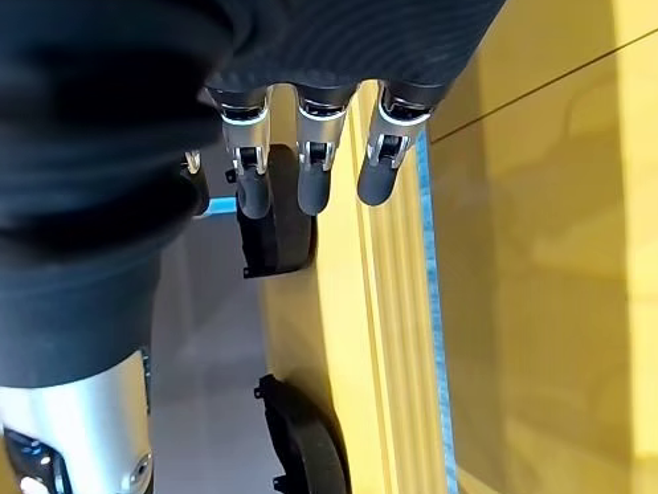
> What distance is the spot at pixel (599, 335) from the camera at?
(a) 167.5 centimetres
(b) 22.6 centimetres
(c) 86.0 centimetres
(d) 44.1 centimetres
(d) 44.1 centimetres
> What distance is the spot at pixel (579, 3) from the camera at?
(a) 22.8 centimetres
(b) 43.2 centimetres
(b) 43.2 centimetres
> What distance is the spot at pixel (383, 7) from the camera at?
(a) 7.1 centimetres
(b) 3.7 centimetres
(a) 7.1 centimetres
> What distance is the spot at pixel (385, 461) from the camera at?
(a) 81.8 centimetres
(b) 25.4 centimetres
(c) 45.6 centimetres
(b) 25.4 centimetres
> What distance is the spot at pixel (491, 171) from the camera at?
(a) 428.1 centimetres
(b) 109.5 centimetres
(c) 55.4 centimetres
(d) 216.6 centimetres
(c) 55.4 centimetres
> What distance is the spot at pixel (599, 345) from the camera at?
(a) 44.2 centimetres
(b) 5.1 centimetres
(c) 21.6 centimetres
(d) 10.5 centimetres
(a) 44.2 centimetres
